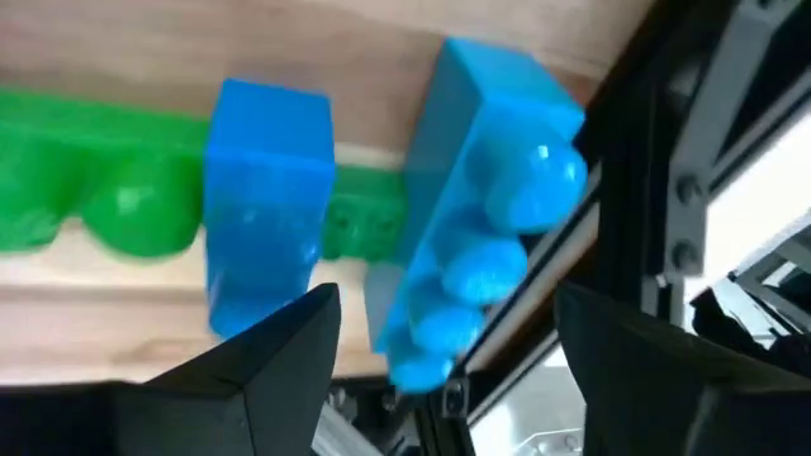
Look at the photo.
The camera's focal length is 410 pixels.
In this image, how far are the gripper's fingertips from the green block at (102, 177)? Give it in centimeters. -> 9.6
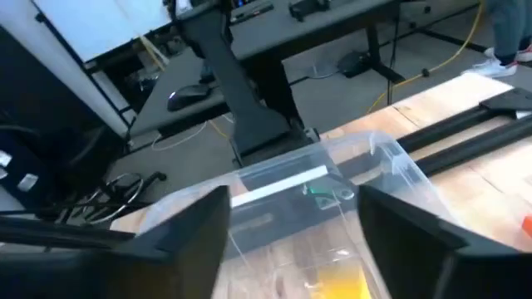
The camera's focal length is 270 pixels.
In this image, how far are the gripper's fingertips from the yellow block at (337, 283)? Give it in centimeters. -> 24.6
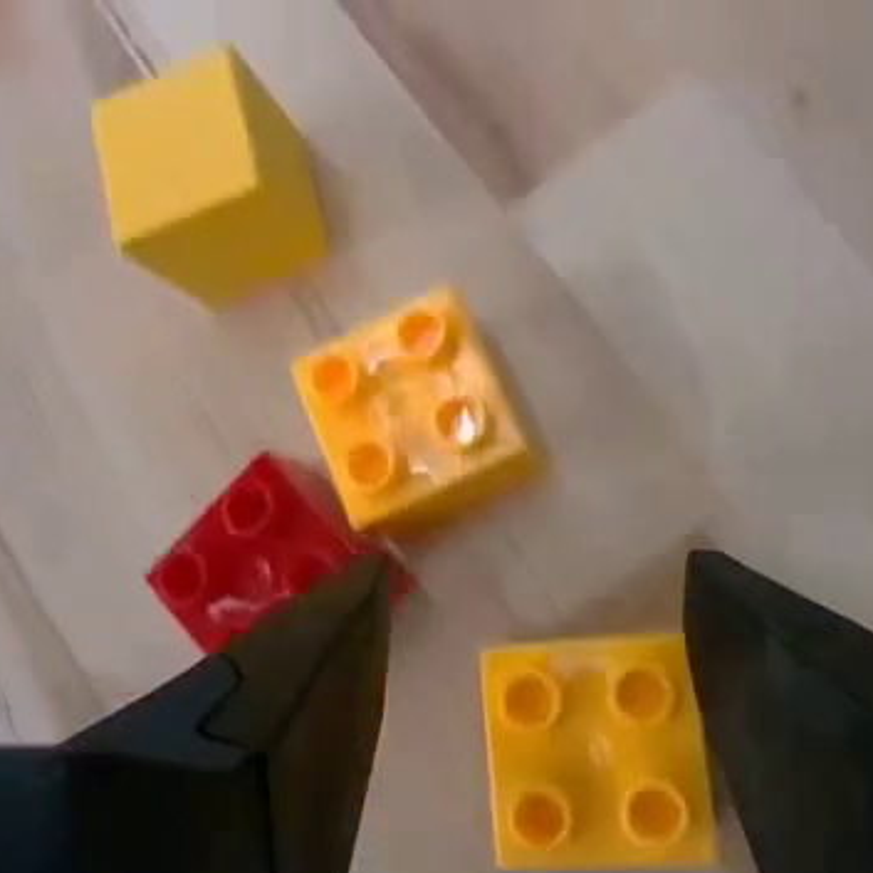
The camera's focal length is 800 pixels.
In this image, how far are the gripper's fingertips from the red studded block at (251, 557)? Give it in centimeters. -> 5.2
